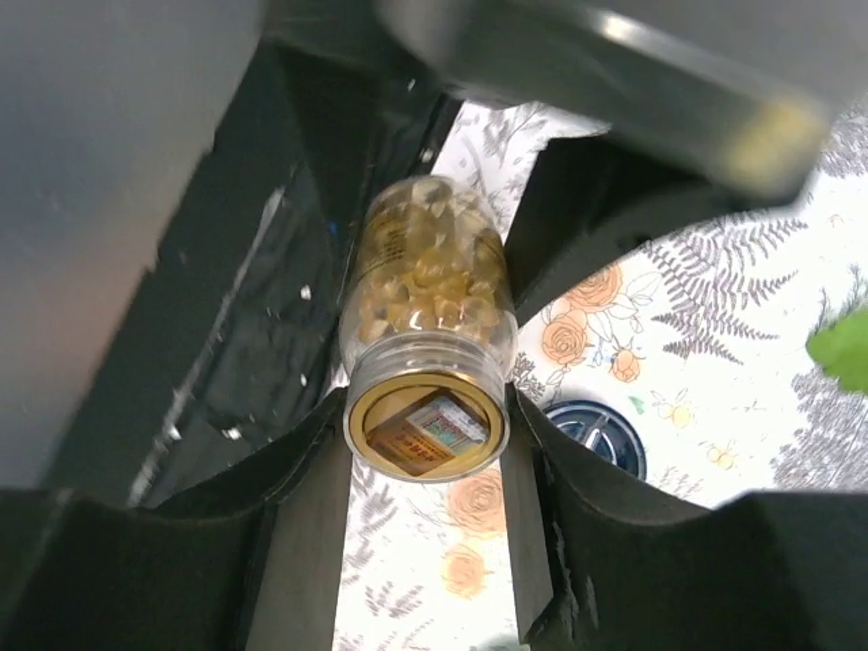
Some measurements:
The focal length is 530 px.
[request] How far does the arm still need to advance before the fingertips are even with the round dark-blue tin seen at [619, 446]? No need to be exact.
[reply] 6 centimetres forward.
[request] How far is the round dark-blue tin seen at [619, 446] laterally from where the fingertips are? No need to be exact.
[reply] Approximately 11 centimetres right.
